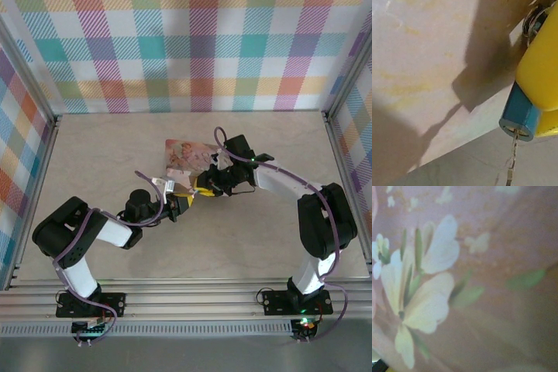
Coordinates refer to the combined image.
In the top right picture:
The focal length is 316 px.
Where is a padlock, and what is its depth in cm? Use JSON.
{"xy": [519, 118], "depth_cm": 9.0}
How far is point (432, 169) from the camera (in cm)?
20.6
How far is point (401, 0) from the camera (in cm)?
6.6
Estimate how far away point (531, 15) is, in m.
0.11
